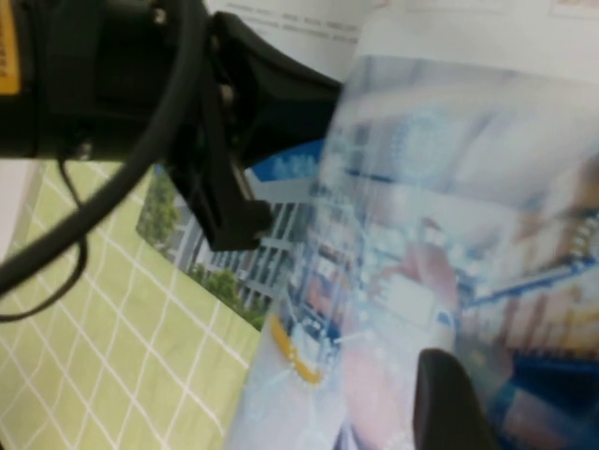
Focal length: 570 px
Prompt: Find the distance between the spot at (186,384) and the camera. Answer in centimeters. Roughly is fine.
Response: It's 34cm away.

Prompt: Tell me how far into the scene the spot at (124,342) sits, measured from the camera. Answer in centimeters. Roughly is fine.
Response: About 39cm from the camera.

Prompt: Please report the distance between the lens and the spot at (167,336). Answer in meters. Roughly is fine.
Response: Around 0.36m.

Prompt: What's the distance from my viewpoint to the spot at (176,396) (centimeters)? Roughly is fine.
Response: Estimated at 34cm.

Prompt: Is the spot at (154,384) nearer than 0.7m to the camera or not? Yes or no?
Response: Yes.

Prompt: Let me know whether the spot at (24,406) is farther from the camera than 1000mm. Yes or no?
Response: No.

